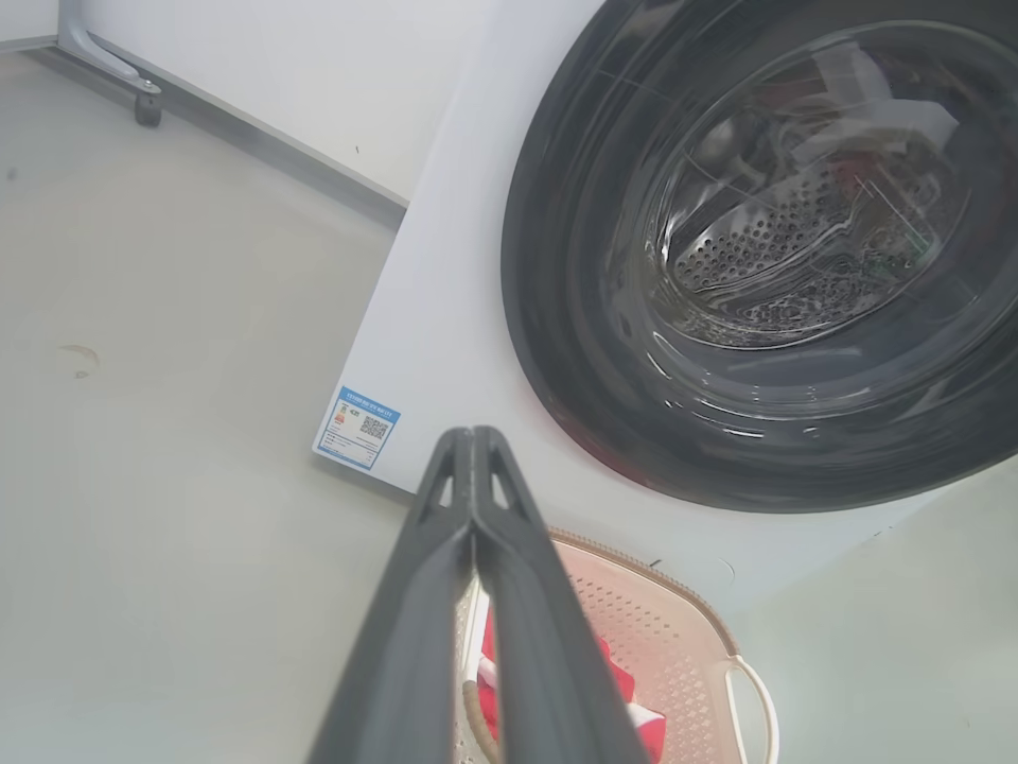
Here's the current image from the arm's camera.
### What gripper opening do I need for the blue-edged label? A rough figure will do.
0.07 m

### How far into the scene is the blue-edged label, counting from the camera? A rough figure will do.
0.58 m

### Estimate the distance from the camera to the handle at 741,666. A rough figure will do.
0.51 m

